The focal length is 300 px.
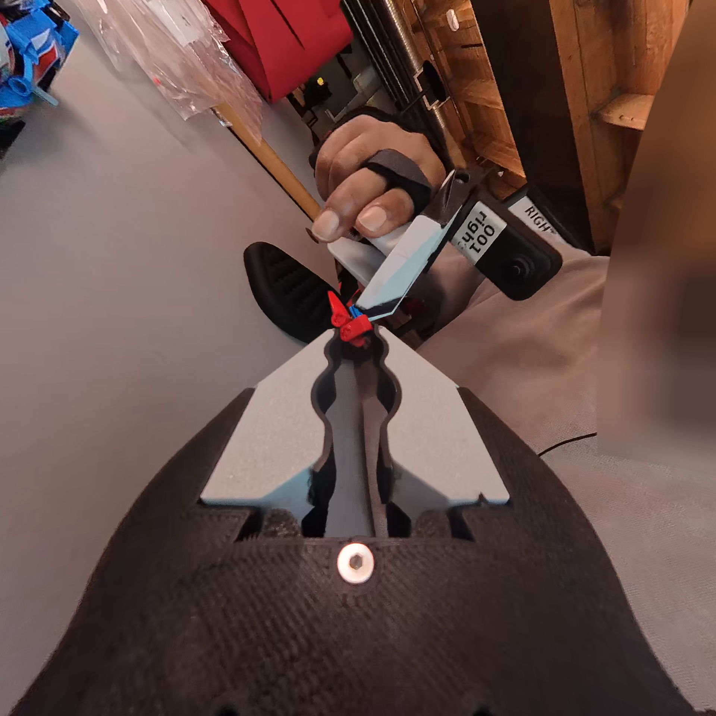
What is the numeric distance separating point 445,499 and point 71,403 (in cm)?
15.4

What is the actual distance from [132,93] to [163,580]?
0.45 m

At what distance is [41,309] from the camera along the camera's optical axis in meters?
0.14

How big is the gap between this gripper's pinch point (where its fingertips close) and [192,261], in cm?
17.4

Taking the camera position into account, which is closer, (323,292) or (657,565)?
(657,565)

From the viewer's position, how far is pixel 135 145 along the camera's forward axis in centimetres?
26.6

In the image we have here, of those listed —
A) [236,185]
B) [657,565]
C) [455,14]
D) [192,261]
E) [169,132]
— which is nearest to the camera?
[657,565]

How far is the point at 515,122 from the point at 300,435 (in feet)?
17.20

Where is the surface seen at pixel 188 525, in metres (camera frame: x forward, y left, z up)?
(0.059, 0.033, -0.033)

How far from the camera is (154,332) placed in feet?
0.59

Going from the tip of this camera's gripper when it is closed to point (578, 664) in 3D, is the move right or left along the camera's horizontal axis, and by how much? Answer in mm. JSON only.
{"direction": "right", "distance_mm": 30}

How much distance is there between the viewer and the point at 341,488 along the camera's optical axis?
0.792 ft

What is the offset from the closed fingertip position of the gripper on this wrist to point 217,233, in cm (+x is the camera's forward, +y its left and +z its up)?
(14.7, 14.0, 11.0)

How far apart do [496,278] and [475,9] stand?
4.78 meters

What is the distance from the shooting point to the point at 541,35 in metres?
2.95

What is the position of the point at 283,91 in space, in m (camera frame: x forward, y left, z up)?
(0.788, 0.196, 0.699)

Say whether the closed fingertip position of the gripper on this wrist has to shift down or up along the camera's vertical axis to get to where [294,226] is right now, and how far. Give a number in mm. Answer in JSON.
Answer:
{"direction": "up", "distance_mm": 208}

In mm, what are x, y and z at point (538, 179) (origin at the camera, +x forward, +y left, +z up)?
(4105, -2469, 2433)

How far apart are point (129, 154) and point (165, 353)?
198 millimetres

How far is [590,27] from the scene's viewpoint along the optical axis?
9.408 feet

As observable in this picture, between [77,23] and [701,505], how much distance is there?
63.2 centimetres

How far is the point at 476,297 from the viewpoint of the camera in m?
0.36

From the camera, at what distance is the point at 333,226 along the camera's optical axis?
6.28 inches

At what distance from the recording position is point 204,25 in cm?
36.0

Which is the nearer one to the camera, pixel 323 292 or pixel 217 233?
pixel 217 233

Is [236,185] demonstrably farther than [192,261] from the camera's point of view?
Yes

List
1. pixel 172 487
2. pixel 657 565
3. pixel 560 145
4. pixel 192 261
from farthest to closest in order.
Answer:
pixel 560 145 → pixel 192 261 → pixel 657 565 → pixel 172 487
